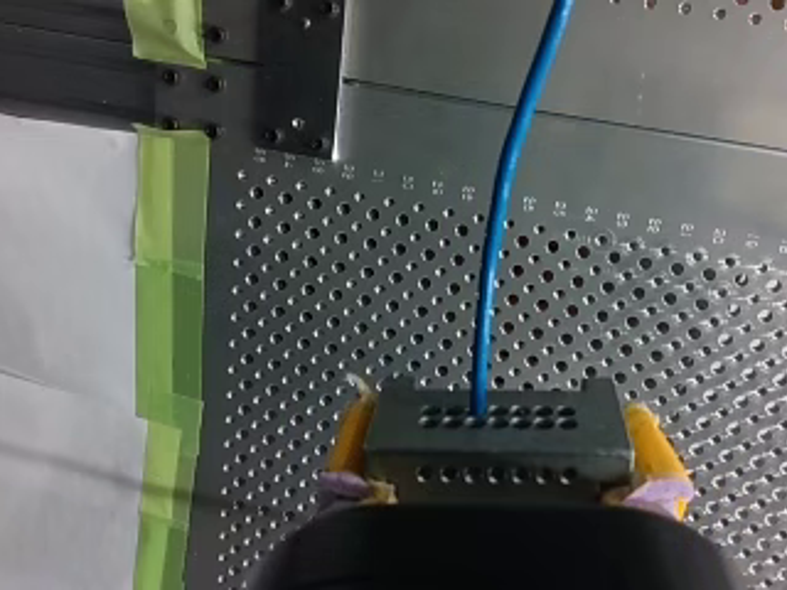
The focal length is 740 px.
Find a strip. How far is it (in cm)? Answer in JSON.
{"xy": [173, 151], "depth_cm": 49.2}
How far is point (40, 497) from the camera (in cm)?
60.2
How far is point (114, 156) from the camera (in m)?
0.50
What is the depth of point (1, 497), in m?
0.61
